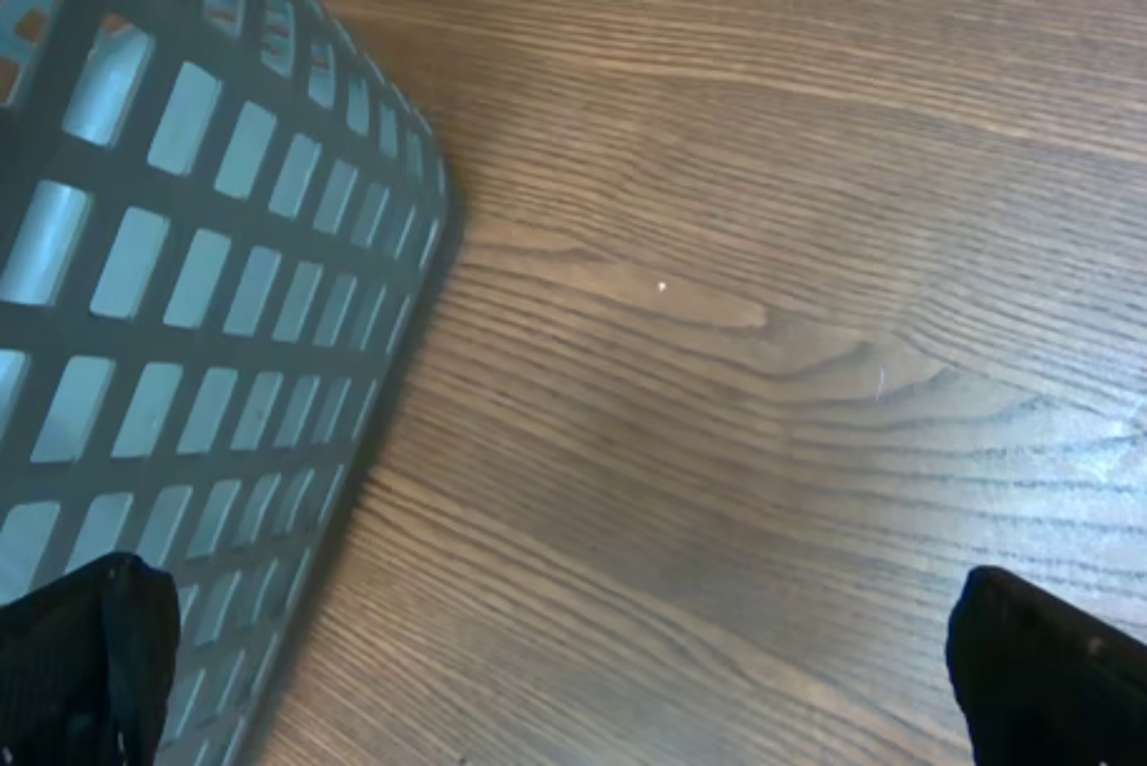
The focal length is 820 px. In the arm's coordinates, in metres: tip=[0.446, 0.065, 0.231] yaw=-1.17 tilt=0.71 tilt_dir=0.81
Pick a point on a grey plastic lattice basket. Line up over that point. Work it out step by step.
Grey plastic lattice basket: pixel (109, 217)
Spot straight below the gripper: (745, 508)
Offset right in the picture ≈ -0.115 m
Offset up in the picture ≈ 0.068 m
Picture right, in the arm's axes = (cos(yaw), sin(yaw)) = (cos(-1.17), sin(-1.17)) = (0.390, -0.921)
Picture up, in the arm's axes = (-sin(yaw), cos(yaw)) = (0.921, 0.390)
Move = offset right × picture right + offset up × picture up = -0.115 × (0.390, -0.921) + 0.068 × (0.921, 0.390) = (0.018, 0.132) m
New position = tip + move = (0.446, 0.065) + (0.018, 0.132) = (0.464, 0.197) m
Distance to move = √(0.018² + 0.132²) = 0.133 m
Lined up before moving (within 0.02 m)? 0.133 ≥ 0.02, so no
